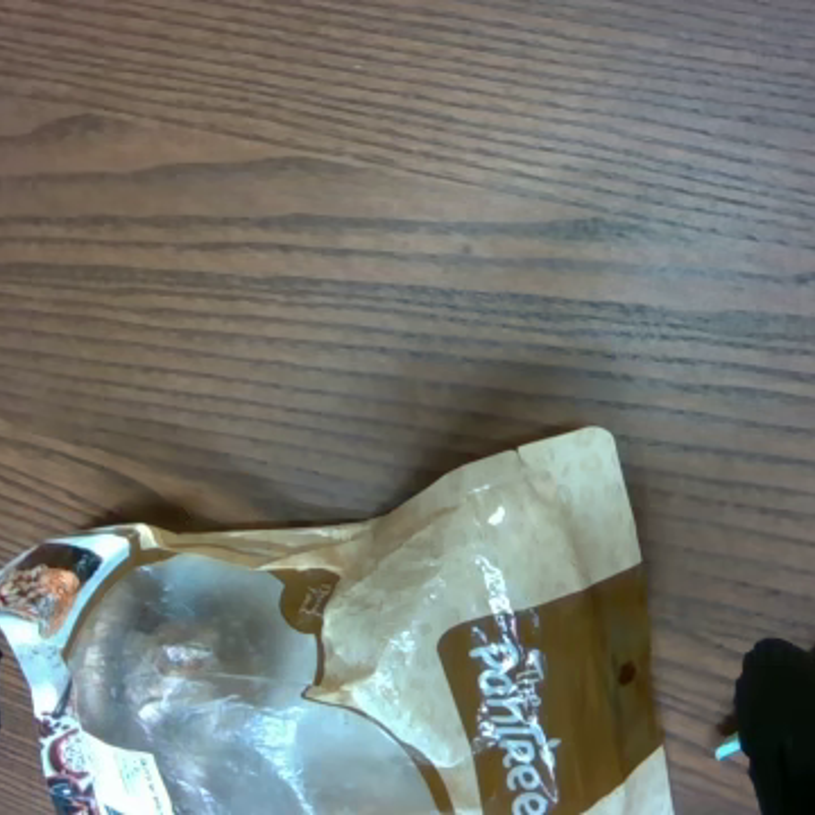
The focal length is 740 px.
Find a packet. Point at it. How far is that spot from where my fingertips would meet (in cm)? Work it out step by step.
Where the fingertips would meet: pixel (385, 673), depth ≈ 9.5 cm
Packet: pixel (385, 664), depth ≈ 21.4 cm
Forward = object depth - fingertip depth = 21.4 - 9.5 = 11.9 cm
Right of the fingertips ≈ 0.0 cm
Down from the fingertips ≈ 4.1 cm
Straight-line distance = √(forward² + right² + down²) = √(11.9² + 0.0² + 4.1²) = 12.6 cm
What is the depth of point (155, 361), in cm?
26.4
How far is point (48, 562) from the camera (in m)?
0.237
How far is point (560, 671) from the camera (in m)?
0.208
